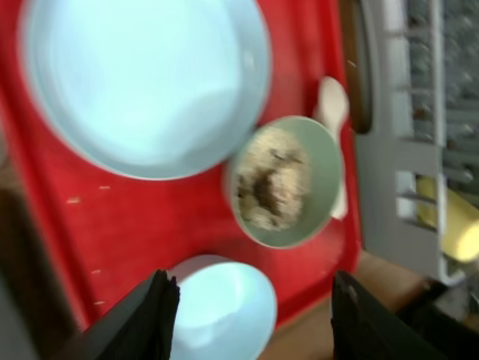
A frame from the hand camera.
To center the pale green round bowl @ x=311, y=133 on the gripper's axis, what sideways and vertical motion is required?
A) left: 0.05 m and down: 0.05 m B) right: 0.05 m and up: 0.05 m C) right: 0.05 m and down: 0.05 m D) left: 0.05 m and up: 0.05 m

C

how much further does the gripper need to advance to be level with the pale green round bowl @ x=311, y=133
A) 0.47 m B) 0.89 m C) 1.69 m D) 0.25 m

D

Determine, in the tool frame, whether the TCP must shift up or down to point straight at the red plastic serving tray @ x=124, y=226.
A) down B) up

A

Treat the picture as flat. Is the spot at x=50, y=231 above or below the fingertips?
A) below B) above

B

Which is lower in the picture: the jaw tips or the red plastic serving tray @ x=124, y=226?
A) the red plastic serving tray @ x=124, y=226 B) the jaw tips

B

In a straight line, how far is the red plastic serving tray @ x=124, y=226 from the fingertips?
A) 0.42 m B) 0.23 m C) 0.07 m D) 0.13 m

B

